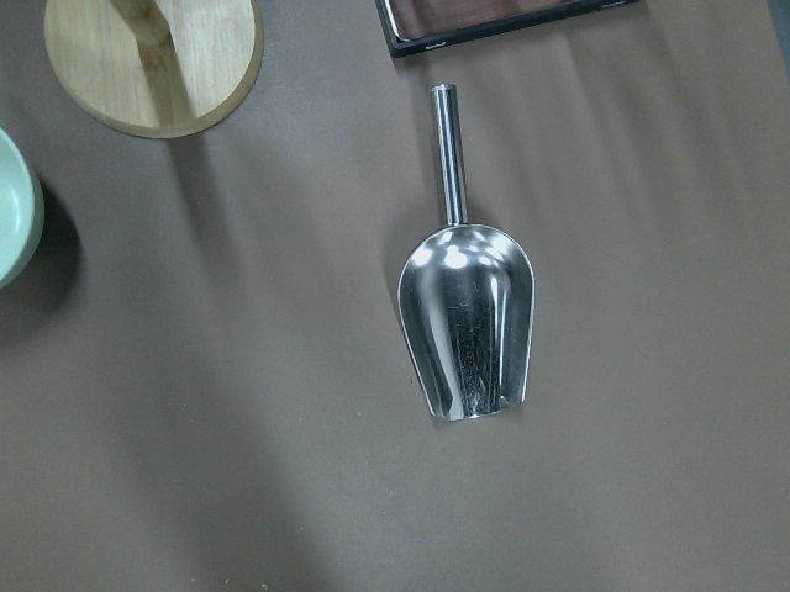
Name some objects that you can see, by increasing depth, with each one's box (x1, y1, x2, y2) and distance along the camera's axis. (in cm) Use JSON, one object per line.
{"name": "mint green bowl", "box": [0, 128, 44, 287], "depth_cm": 38.4}
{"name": "wooden paper towel holder", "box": [44, 0, 263, 138], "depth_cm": 40.1}
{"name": "metal scoop", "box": [399, 84, 534, 421], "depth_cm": 40.5}

